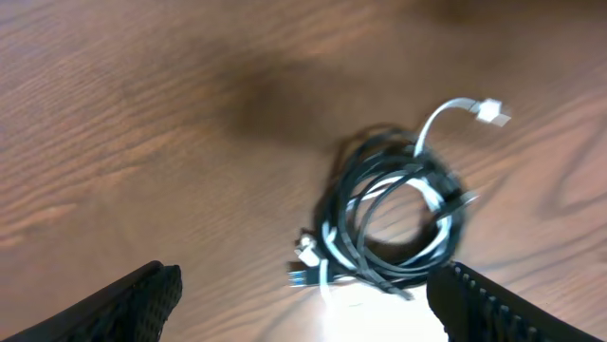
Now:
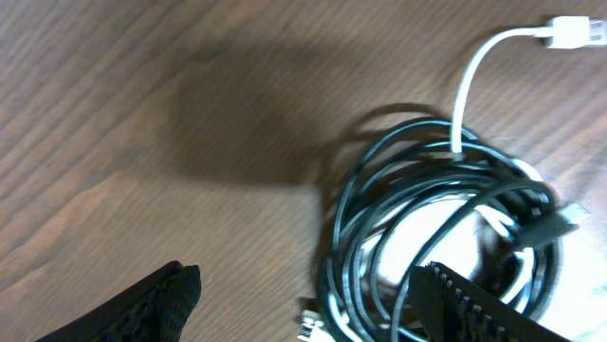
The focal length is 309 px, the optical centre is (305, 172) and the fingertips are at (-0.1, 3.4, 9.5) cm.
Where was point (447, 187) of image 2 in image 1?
[403, 167]
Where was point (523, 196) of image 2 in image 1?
[447, 183]
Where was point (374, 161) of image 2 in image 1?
[369, 151]
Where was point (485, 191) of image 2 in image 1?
[423, 173]
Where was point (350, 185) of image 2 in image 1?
[351, 164]
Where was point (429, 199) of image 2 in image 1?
[395, 172]
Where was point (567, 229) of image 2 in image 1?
[467, 204]
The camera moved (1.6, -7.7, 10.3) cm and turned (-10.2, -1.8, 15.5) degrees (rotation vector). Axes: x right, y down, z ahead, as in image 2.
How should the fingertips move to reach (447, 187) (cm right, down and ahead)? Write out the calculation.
In image 1: (403, 167)
Lens distortion: small
Corrected for the turn = (403, 167) rotated by (10.2, 1.8, -15.5) degrees = (404, 83)
Parallax in y = 83 - 187 = -104 px
Pixels from centre = 83 - 172 = -89 px
Depth = (focal length * move down - pixels from centre * move ahead) / parallax = (309 * (-7.7) - (-89) * 10.3) / (-104) = (-2379.3 - (-916.7)) / (-104) = -1462.6 / (-104) = 14.1 cm
Right of the camera = (x - centre x) * depth / focal length = (447 - 305) * 14.1 / 309 = 6.5 cm
Down from the camera = (y - centre y) * depth / focal length = (187 - 172) * 14.1 / 309 = 0.7 cm
Offset = (right, down, depth) - fingertips = (6.5, 0.7, 14.1) - (-0.1, 3.4, 9.5) = (6.6, -2.7, 4.6) cm
If I closed now, would that point be between the fingertips? no
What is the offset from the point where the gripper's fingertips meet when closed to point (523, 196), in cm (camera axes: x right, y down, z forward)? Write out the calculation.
In image 1: (447, 183)
Lens distortion: small
Corrected for the turn = (447, 183) rotated by (10.2, 1.8, -15.5) degrees = (452, 87)
Parallax in y = 87 - 196 = -109 px
Pixels from centre = 87 - 172 = -85 px
Depth = (focal length * move down - pixels from centre * move ahead) / parallax = (309 * (-7.7) - (-85) * 10.3) / (-109) = (-2379.3 - (-875.5)) / (-109) = -1503.8 / (-109) = 13.8 cm
Right of the camera = (x - centre x) * depth / focal length = (523 - 305) * 13.8 / 309 = 9.7 cm
Down from the camera = (y - centre y) * depth / focal length = (196 - 172) * 13.8 / 309 = 1.1 cm
Offset = (right, down, depth) - fingertips = (9.7, 1.1, 13.8) - (-0.1, 3.4, 9.5) = (9.8, -2.3, 4.3) cm
If I closed now, would that point be between the fingertips? no
